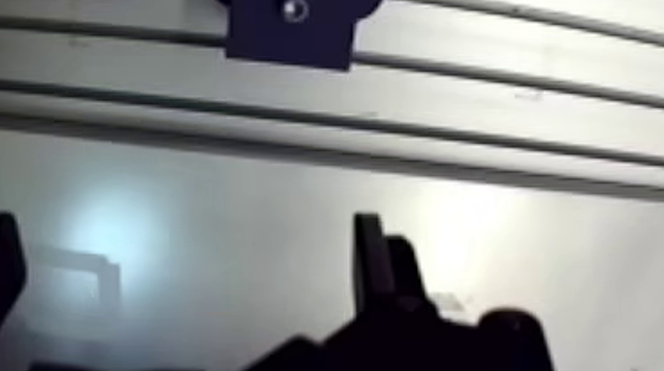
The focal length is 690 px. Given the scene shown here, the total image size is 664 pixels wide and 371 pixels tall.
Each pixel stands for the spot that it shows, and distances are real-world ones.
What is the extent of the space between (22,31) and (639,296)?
1.835 ft

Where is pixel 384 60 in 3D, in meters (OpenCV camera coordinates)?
(0.037, -0.088, 0.484)

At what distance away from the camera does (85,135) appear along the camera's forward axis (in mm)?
487

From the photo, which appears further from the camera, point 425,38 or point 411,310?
point 425,38

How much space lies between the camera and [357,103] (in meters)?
0.493

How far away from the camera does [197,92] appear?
48.5 cm

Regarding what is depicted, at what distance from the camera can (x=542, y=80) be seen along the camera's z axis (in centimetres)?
49.4

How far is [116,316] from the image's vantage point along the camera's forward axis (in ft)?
1.861

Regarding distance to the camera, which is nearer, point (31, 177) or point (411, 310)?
point (411, 310)

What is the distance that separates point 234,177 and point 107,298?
16.4 cm

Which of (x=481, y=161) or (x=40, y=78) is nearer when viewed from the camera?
(x=40, y=78)

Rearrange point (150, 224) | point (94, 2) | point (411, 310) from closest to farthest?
1. point (411, 310)
2. point (94, 2)
3. point (150, 224)

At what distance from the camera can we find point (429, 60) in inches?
18.83

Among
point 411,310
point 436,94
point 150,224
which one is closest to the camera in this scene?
point 411,310

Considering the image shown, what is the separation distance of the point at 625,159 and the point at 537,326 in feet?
1.497

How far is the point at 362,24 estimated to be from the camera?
0.465 meters

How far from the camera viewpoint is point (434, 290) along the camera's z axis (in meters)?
0.560

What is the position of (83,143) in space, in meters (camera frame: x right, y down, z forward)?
(-0.183, -0.030, 0.487)

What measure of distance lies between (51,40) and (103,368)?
0.995 feet

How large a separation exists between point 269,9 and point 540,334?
30.7 cm

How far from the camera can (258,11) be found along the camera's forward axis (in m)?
0.388

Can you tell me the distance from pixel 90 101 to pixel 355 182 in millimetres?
205

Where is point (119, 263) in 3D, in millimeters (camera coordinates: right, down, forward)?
(-172, 65, 540)
